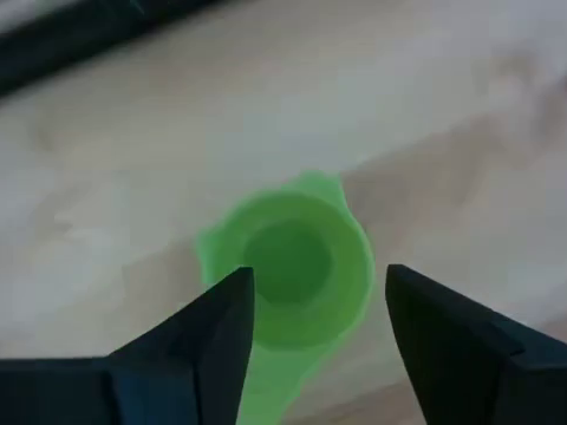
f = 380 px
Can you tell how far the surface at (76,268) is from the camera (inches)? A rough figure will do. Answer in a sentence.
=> Seen from the camera, the surface at (76,268) lies at a depth of 7 inches.
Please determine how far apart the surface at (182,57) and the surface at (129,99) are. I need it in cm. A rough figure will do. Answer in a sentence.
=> The surface at (129,99) lies at a distance from the surface at (182,57) of about 3 centimeters.
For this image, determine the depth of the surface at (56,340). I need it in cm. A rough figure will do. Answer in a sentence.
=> The camera is separated from the surface at (56,340) by 18 centimeters.
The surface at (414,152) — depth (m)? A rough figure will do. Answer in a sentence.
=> From the viewpoint of this photo, the surface at (414,152) is 0.18 meters away.
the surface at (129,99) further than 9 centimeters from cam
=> yes
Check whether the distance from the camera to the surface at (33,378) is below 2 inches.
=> yes
